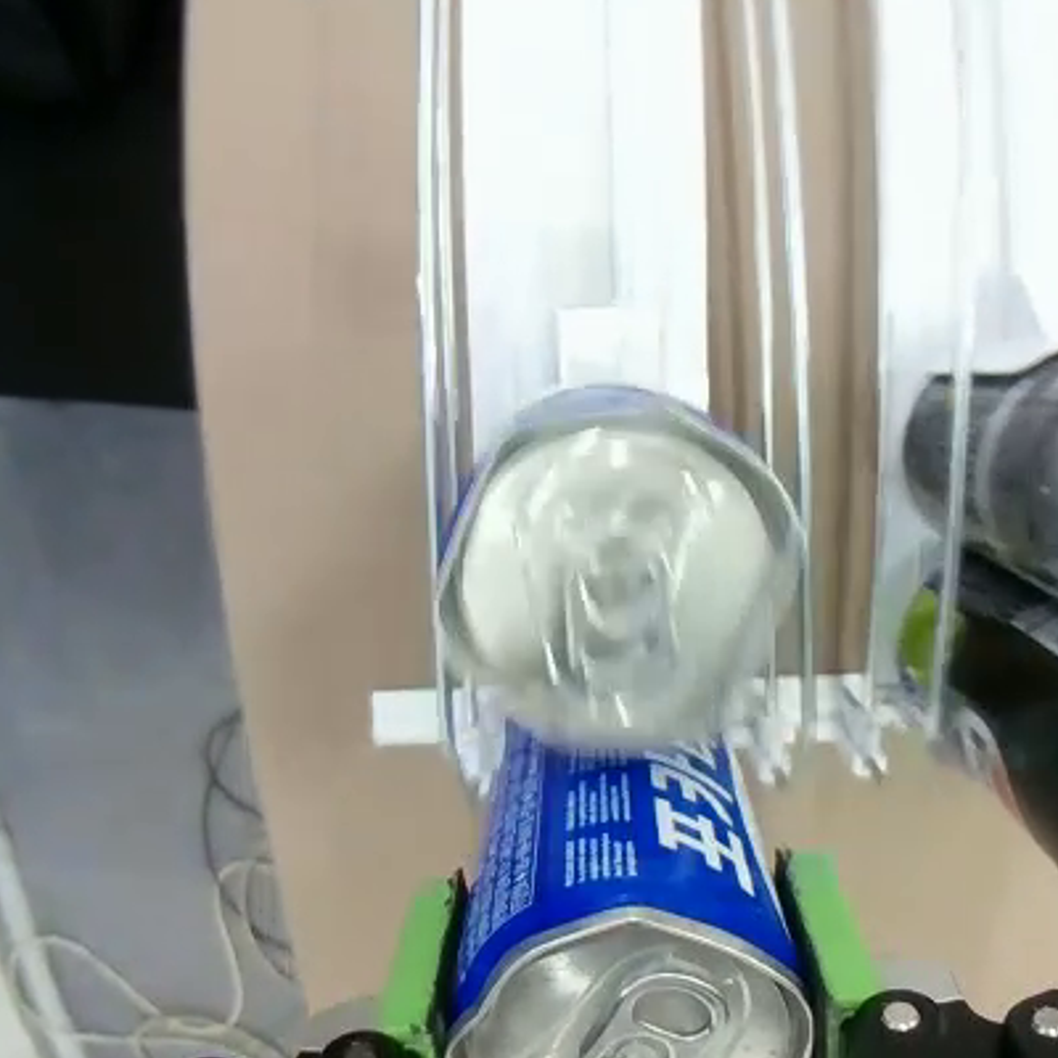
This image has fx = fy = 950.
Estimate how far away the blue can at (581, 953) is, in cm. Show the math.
Actual span ≈ 4.5 cm
Endpoints: (461, 944), (798, 970)
Span in the image = √((798 − 461)² + (970 − 944)²) = 338 px
Depth = focal length × actual span ÷ span in the image = 950 × 4.5 ÷ 338 = 12.6 cm
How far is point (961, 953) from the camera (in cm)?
32.5
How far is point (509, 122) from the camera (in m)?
0.233
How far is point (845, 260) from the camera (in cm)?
24.8
